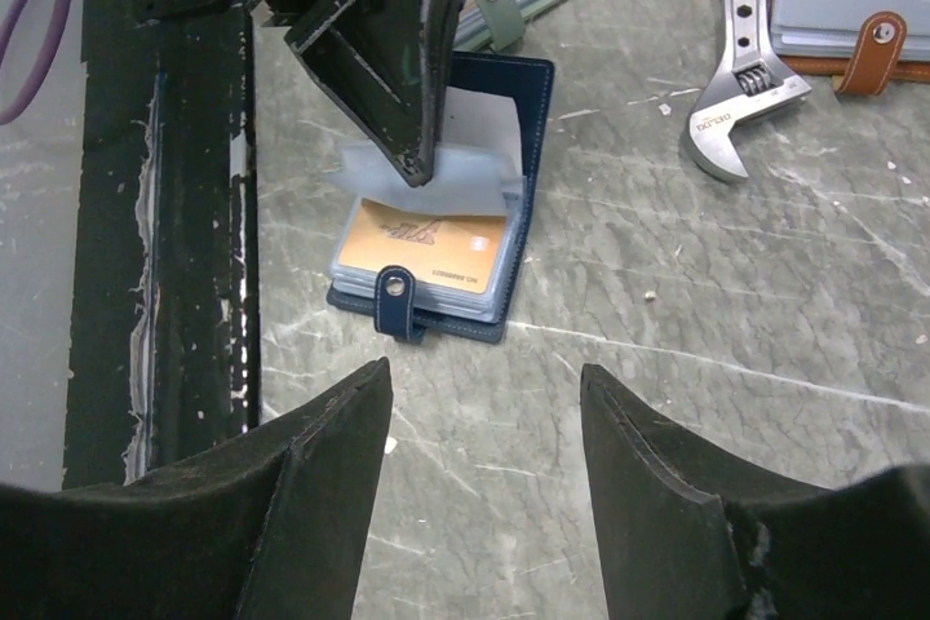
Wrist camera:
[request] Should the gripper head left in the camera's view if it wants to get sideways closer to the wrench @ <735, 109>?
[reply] no
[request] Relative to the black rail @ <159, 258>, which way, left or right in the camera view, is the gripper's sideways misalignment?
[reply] right
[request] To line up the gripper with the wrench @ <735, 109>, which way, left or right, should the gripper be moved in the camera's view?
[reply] right
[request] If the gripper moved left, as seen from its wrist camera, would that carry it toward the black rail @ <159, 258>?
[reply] yes
